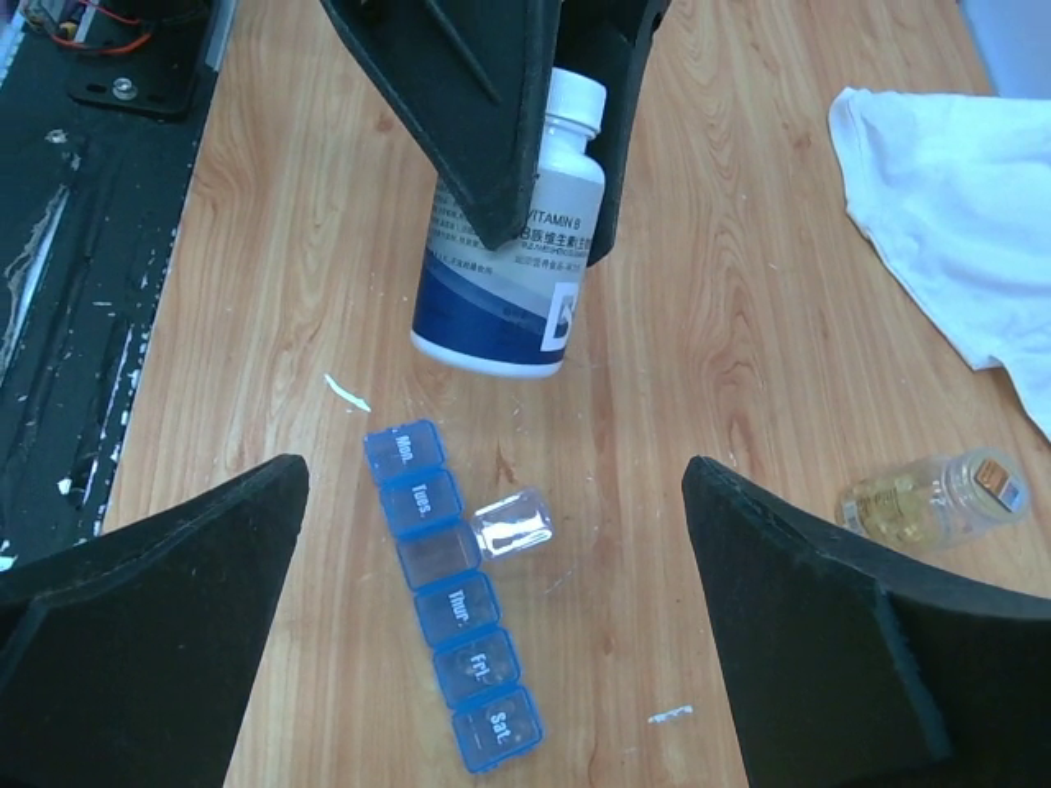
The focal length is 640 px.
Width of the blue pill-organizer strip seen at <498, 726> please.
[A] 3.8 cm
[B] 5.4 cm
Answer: [A]
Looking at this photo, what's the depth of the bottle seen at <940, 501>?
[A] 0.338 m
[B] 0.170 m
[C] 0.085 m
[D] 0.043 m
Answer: [A]
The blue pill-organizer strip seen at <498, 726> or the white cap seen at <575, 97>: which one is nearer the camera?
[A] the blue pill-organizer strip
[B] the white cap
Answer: [B]
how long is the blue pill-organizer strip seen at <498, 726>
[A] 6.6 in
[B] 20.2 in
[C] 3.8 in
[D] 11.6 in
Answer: [A]
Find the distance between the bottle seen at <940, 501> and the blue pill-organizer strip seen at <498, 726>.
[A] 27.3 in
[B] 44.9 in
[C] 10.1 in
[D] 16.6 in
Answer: [C]
